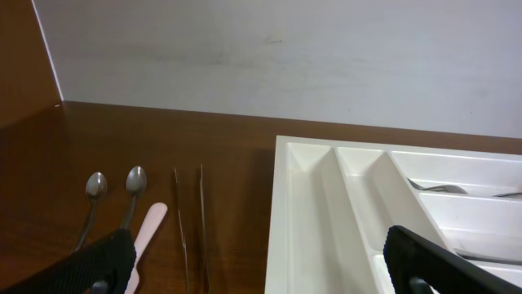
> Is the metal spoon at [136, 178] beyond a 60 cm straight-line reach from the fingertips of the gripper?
No
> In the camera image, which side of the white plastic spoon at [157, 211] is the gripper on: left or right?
Right
